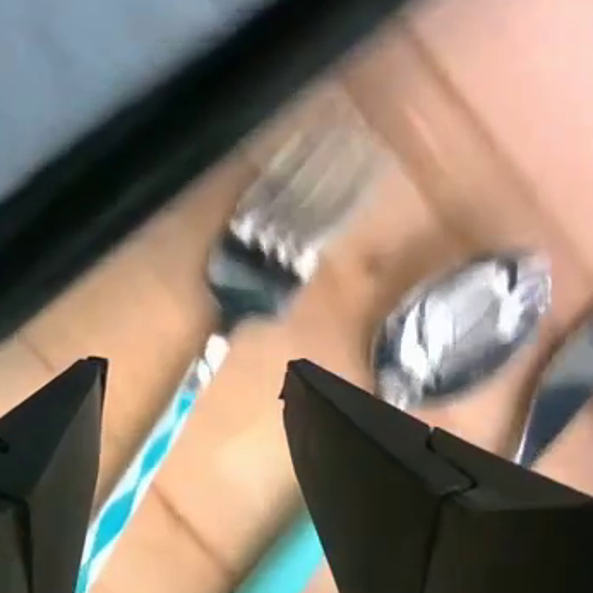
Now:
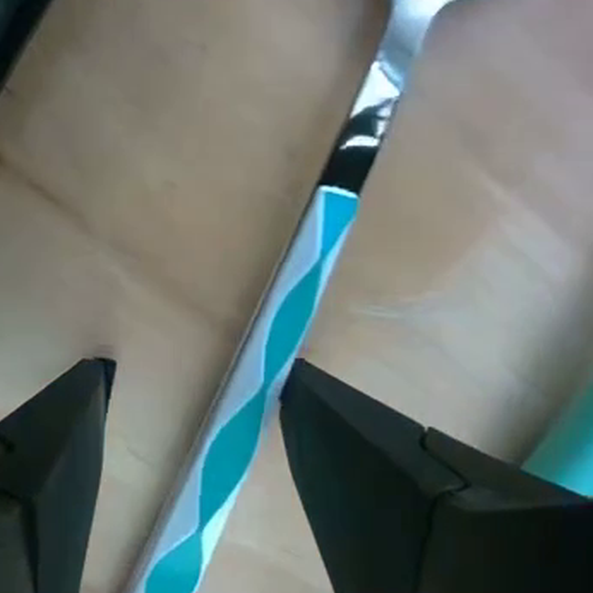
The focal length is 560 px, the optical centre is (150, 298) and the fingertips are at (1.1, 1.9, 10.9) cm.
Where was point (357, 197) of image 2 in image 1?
[193, 398]
